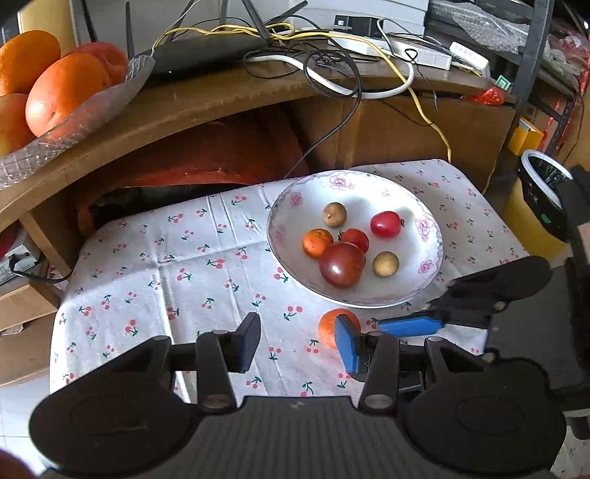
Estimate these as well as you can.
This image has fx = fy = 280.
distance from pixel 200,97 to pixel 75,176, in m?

Around 0.136 m, point to point.

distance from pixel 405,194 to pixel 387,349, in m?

Around 0.259 m, point to point.

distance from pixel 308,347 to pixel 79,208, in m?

Around 0.310 m, point to point.

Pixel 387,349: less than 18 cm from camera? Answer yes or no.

yes

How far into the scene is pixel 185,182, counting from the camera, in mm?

Maybe 302 mm.

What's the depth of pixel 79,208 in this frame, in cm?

Approximately 25.7 cm.

